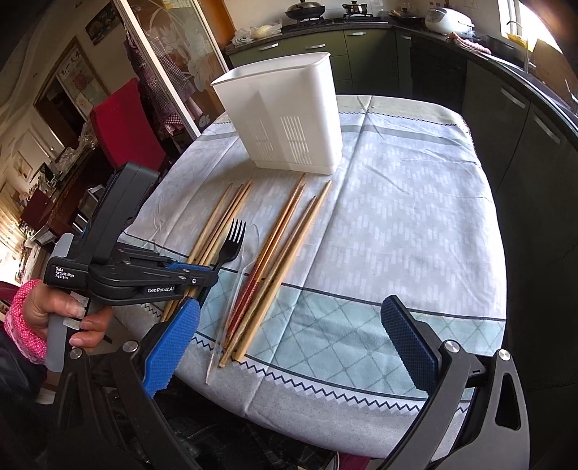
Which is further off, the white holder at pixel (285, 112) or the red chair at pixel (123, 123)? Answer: the red chair
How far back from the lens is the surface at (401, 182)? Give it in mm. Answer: 254 mm
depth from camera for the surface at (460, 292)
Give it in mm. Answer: 168 mm
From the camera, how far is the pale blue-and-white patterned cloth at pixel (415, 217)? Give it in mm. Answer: 224 mm
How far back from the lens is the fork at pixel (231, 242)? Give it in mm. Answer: 272 mm
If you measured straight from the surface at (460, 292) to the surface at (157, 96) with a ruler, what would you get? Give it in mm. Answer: 1419 mm
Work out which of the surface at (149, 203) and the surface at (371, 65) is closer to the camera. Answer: the surface at (149, 203)
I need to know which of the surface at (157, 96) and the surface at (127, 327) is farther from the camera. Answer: the surface at (157, 96)
